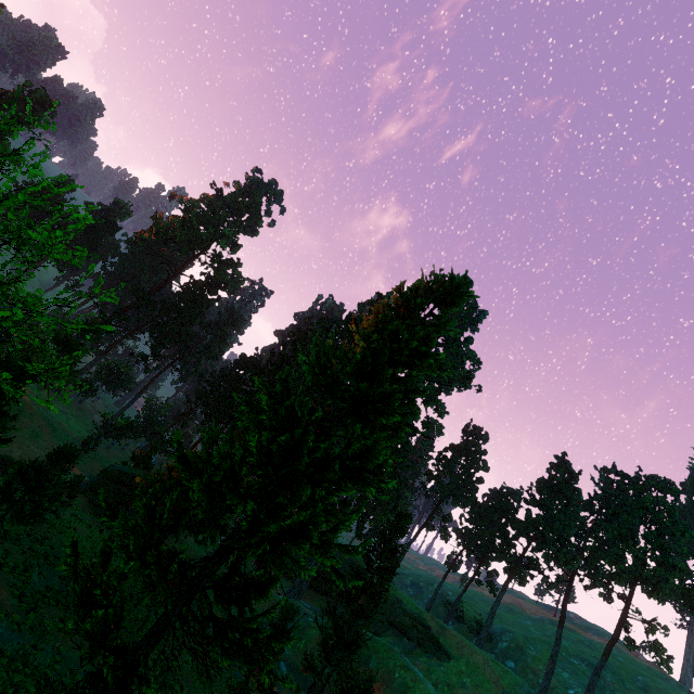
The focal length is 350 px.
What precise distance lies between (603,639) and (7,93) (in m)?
153

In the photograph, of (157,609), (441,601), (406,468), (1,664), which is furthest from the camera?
(441,601)

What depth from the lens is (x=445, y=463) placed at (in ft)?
192

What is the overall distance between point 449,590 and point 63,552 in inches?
2702

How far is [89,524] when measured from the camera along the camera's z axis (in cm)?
2780

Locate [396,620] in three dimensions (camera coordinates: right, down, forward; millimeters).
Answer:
(6243, 34645, 43906)

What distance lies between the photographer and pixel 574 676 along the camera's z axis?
53094 mm

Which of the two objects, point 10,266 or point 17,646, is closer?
point 17,646

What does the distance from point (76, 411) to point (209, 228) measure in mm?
37386

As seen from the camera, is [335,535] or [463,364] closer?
[335,535]

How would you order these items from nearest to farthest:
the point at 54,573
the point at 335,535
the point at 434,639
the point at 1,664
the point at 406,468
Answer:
the point at 335,535 < the point at 1,664 < the point at 54,573 < the point at 434,639 < the point at 406,468

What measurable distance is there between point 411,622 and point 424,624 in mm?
1575

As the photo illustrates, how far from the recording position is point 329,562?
10.2 metres

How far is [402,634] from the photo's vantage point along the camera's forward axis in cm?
4284

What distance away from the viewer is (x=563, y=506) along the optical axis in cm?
5116

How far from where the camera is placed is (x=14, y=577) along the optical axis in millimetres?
17750

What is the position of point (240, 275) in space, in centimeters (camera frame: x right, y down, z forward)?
(-2082, -1384, 6762)

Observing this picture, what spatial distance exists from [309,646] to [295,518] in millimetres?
34406

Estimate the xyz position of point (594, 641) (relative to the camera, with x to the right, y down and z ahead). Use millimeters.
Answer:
(48467, 57588, 67875)

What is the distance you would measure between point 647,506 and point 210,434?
2623 inches

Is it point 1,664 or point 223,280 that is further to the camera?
point 223,280

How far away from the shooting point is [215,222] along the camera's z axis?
71.7m

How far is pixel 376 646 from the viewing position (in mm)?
33344
